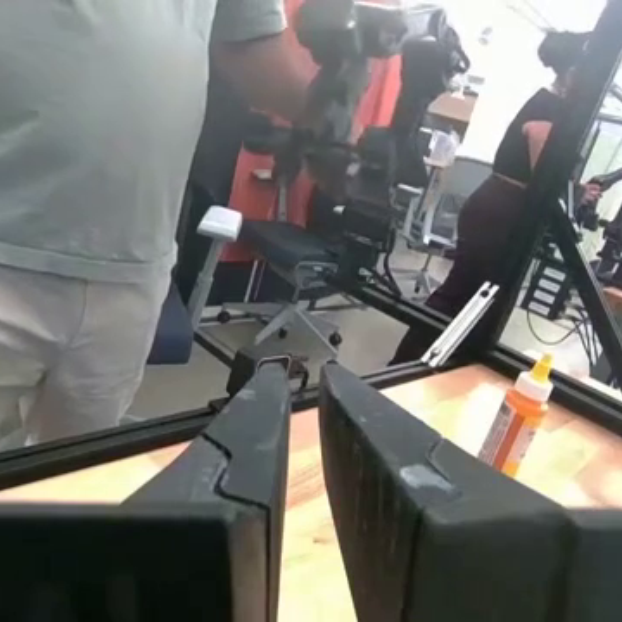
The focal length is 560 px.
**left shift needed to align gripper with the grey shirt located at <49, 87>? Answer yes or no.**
Yes

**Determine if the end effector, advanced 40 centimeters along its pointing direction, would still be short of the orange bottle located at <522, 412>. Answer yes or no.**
No

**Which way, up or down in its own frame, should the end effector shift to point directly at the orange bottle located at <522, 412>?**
down

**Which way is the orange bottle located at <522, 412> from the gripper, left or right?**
right

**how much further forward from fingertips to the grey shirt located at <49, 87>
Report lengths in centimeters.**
37.0

